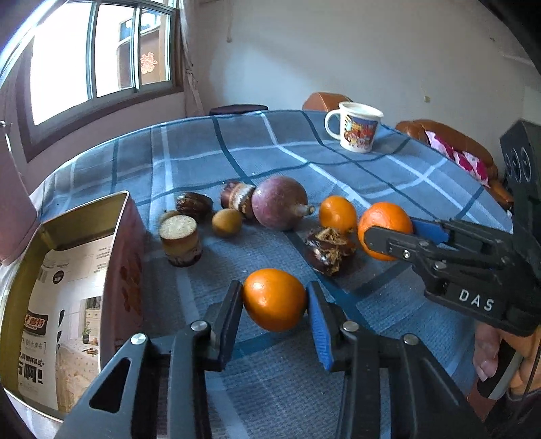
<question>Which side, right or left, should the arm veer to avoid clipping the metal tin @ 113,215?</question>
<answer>right</answer>
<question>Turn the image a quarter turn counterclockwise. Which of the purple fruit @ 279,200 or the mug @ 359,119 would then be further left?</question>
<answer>the mug</answer>
